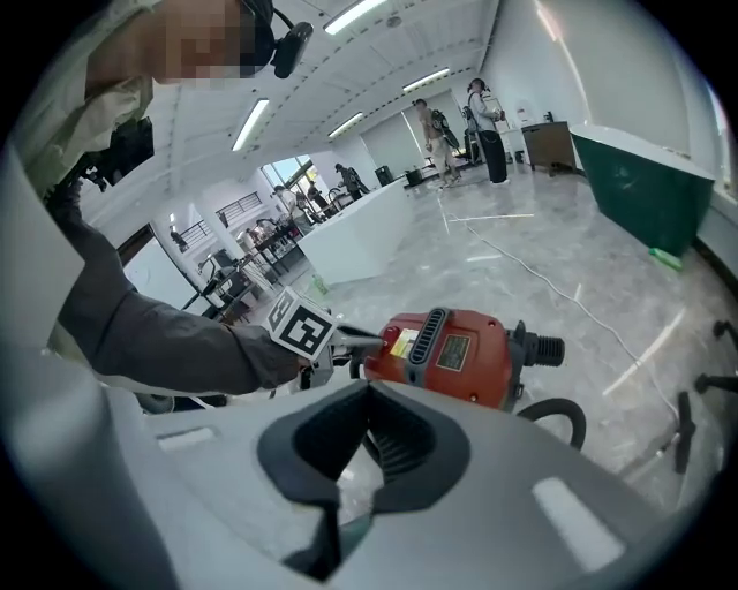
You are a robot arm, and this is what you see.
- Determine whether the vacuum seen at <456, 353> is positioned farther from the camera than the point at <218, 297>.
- no
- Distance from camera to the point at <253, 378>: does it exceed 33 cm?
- no
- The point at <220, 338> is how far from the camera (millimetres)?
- Looks like 171 mm.
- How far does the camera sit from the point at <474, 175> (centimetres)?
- I'd say 303.0 cm.
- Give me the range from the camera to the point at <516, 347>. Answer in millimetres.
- Roughly 216 mm from the viewpoint.
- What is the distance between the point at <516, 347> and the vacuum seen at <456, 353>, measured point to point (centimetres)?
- About 9.9 cm.
